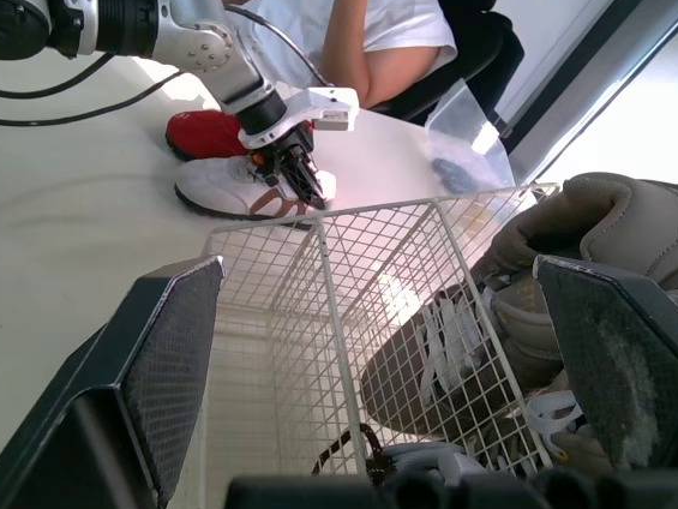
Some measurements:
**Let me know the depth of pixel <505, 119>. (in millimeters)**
1087

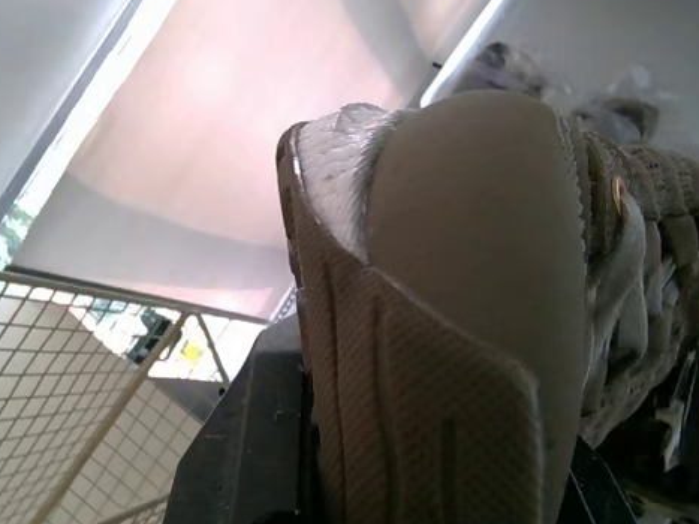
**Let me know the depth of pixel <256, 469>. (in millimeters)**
60

